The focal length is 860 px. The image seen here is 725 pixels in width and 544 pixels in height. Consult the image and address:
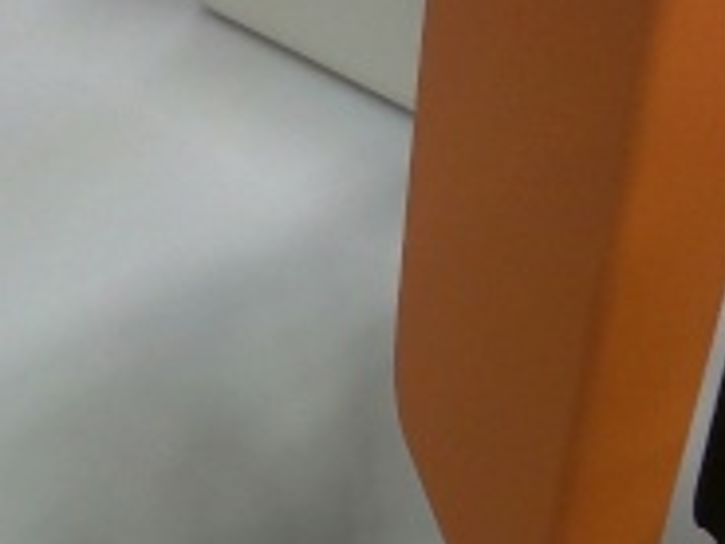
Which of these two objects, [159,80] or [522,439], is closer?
[522,439]

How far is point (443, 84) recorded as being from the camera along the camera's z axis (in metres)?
0.132

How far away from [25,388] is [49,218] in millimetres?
75

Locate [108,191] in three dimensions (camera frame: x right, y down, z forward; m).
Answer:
(-0.090, -0.029, 0.296)

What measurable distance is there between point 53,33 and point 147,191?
4.87 inches

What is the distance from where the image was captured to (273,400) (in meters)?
0.236

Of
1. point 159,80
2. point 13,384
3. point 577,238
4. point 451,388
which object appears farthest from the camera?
point 159,80

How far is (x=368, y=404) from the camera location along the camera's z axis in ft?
0.787

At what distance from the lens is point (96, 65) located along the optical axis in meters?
0.355

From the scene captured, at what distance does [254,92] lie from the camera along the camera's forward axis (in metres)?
0.350

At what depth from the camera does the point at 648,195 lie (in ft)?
0.252

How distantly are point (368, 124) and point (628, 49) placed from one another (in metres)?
0.267

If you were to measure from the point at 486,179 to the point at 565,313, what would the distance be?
2.9 cm

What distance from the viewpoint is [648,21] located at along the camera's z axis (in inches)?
2.89

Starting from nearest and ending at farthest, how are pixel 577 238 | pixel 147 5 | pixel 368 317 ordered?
pixel 577 238, pixel 368 317, pixel 147 5

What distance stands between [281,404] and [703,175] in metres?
0.173

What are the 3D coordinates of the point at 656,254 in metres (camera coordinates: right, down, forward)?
(0.025, -0.001, 0.079)

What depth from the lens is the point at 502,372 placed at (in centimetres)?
10.2

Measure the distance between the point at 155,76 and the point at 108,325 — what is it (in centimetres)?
14.2

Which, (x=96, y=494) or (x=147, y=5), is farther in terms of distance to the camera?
(x=147, y=5)

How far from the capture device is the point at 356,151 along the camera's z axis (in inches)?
12.86

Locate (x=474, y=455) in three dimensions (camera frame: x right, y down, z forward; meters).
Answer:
(0.014, 0.023, 0.110)
